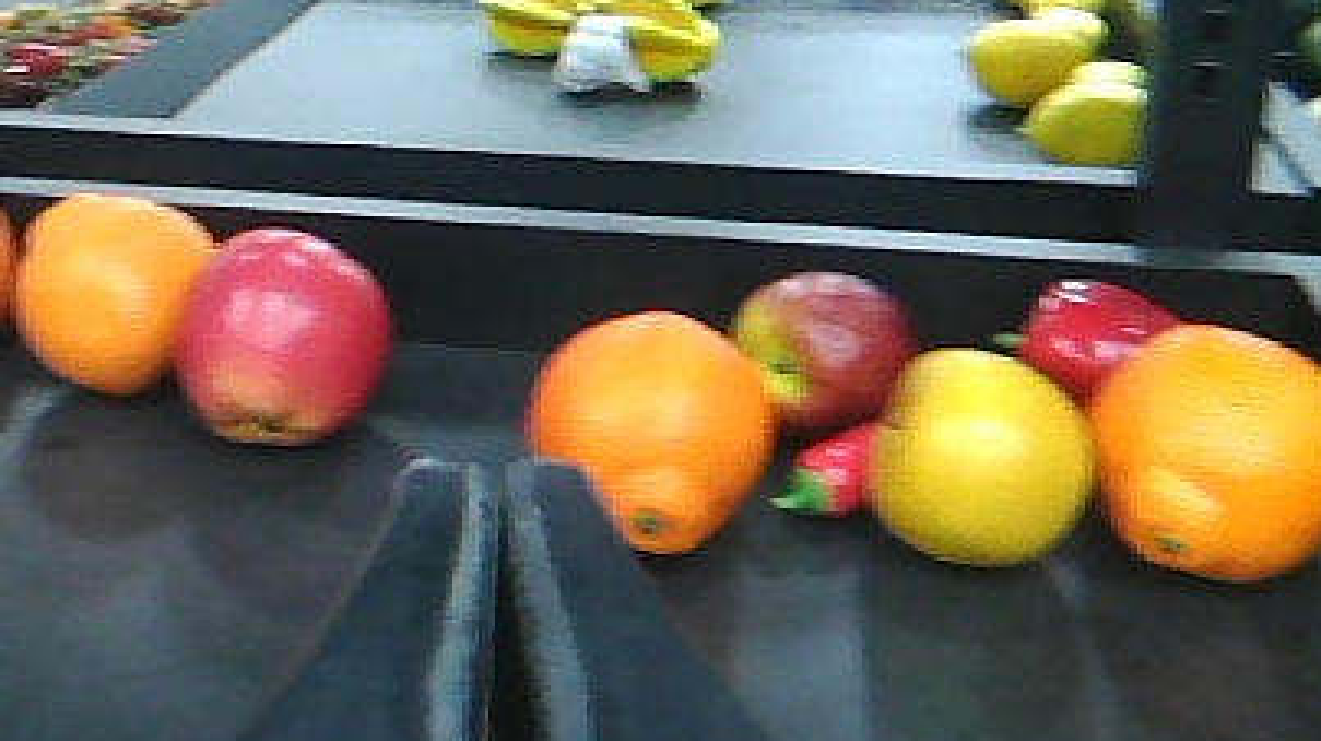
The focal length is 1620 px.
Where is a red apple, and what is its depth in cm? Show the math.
Position in the image: (283, 329)
Endpoints: (256, 440), (314, 235)
Apparent span = sqrt((314 - 256)^2 + (440 - 235)^2) = 213 px
Actual span ≈ 9.3 cm
Depth = focal length * actual span / apparent span = 1620 * 9.3 / 213 = 70.7 cm
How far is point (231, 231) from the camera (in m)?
0.830
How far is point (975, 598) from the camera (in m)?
0.617
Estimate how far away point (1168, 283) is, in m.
0.743
